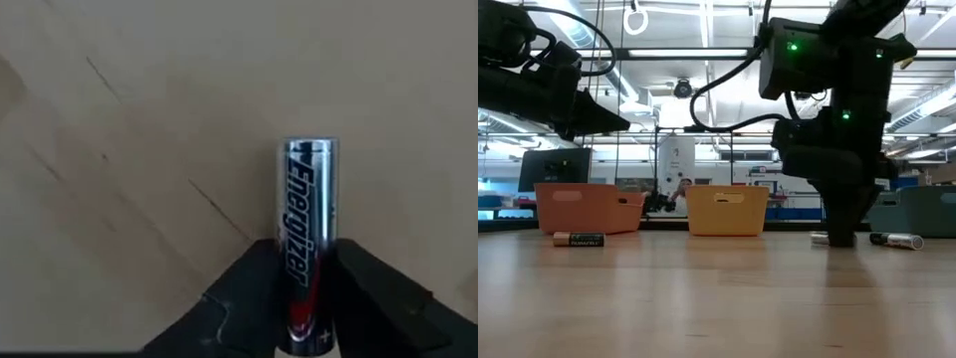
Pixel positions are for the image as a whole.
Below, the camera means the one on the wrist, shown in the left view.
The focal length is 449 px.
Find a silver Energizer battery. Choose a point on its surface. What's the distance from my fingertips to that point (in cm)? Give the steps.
Where the fingertips would meet: at (299, 255), depth ~ 10.9 cm
Silver Energizer battery: at (308, 243), depth ~ 8.8 cm
Forward = object depth - fingertip depth = 8.8 - 10.9 = -2.1 cm
Right of the fingertips ~ 0.0 cm
Down from the fingertips ~ -0.6 cm
Straight-line distance = sqrt(forward**2 + right**2 + down**2) = sqrt((-2.1)**2 + 0.0**2 + (-0.6)**2) = 2.2 cm
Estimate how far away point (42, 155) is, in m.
0.10
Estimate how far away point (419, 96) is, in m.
0.11
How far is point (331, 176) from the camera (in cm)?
8.9
